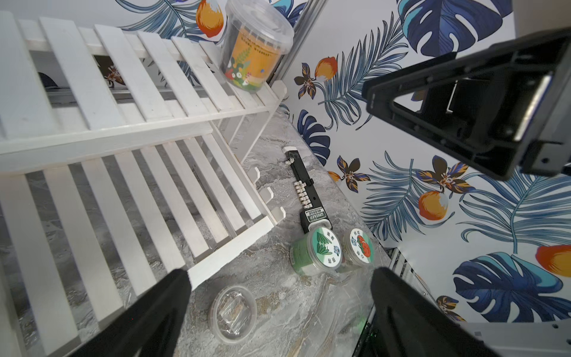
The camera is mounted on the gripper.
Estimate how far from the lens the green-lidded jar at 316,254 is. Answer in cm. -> About 39.7 cm
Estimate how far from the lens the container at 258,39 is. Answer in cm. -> About 18.1 cm
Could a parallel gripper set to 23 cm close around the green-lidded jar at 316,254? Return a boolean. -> True
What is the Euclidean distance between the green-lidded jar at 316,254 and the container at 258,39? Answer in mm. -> About 358 mm
